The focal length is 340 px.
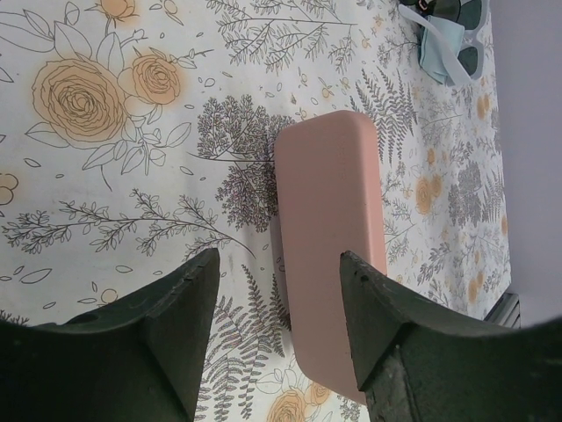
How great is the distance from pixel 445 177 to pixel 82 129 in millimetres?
437

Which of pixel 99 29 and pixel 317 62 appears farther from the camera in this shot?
pixel 317 62

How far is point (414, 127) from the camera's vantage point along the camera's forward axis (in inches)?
15.60

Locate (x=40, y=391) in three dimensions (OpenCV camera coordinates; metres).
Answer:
(-0.033, 0.024, 0.046)

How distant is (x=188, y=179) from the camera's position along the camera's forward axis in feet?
0.64

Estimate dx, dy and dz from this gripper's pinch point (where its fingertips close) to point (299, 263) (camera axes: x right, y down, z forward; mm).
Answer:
(13, 11, 64)

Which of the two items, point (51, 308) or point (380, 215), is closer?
point (51, 308)

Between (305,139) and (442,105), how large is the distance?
34.8cm

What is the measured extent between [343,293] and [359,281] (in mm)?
30

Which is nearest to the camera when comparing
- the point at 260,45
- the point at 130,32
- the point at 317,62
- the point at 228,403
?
the point at 130,32

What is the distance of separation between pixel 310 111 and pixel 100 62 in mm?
153

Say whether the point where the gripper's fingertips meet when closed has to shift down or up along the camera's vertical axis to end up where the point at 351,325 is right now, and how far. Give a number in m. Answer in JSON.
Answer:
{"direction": "down", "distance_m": 0.022}

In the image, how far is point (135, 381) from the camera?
0.07m

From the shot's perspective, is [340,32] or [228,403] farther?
[340,32]

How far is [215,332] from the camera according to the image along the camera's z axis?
0.21 m

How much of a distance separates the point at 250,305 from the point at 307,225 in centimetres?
6.7

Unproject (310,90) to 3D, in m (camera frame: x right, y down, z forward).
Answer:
(0.022, -0.097, 0.270)

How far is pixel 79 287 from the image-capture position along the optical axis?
0.511ft

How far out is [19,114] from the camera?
14.2cm

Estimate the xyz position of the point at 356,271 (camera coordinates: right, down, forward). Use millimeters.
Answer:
(26, 20, 119)

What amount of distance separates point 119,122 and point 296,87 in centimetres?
13.8

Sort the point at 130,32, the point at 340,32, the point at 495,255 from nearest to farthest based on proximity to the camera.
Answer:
1. the point at 130,32
2. the point at 340,32
3. the point at 495,255

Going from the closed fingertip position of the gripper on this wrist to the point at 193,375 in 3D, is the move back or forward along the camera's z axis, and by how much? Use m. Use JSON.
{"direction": "back", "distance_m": 0.039}

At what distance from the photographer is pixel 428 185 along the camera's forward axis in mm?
420

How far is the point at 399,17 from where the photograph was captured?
37.8cm

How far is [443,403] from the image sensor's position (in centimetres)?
6.1

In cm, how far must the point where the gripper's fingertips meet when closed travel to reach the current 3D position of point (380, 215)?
6.3
